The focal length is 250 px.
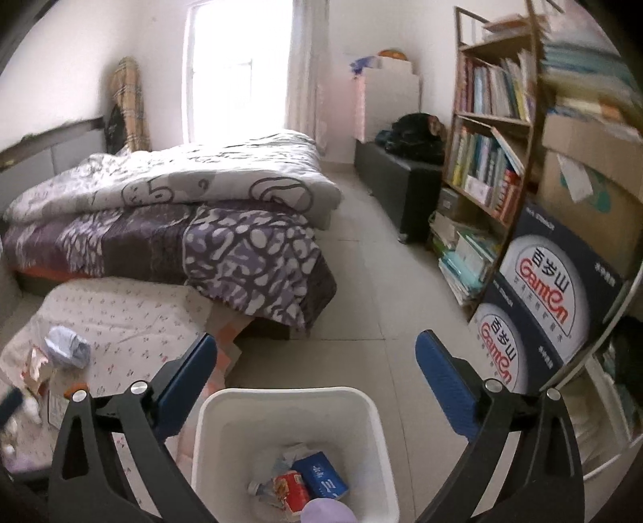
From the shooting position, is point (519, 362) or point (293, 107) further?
point (293, 107)

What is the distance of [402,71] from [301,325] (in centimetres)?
203.3

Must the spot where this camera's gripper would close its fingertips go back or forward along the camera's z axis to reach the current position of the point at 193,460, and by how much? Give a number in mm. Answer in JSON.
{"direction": "forward", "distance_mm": 63}

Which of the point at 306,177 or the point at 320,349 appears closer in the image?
the point at 306,177

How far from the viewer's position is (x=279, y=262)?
471 mm

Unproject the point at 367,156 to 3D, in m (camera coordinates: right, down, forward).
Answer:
(0.380, -0.819, 1.693)

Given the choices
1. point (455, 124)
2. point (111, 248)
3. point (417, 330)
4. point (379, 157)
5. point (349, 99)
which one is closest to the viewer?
point (111, 248)

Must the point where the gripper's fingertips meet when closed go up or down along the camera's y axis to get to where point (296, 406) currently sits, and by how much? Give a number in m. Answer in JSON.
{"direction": "down", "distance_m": 0.152}

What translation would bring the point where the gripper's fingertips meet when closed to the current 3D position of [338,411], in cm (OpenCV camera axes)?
(3.1, 17.0, 18.2)

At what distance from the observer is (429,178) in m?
0.933

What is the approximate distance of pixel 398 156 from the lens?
3.764ft

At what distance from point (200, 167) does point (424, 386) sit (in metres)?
0.832

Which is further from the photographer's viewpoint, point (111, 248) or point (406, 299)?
point (406, 299)

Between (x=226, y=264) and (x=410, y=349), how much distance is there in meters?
0.547

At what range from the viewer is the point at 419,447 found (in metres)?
0.414

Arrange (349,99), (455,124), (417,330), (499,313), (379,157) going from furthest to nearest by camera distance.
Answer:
(349,99)
(379,157)
(455,124)
(417,330)
(499,313)

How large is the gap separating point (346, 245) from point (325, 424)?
87.8cm

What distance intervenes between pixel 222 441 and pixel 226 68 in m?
2.795

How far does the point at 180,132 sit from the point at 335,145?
164.9cm

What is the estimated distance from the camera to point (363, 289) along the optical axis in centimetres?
88.0

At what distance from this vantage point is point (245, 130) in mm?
2166

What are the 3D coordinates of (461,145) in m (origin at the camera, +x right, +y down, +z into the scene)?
(0.570, -0.475, 0.767)

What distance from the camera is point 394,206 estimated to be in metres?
1.193

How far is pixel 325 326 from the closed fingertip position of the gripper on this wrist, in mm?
618

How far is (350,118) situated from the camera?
6.624 ft

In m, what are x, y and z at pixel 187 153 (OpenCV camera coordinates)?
(-0.748, -0.661, 1.193)

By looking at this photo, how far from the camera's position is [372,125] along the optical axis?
1.615 metres
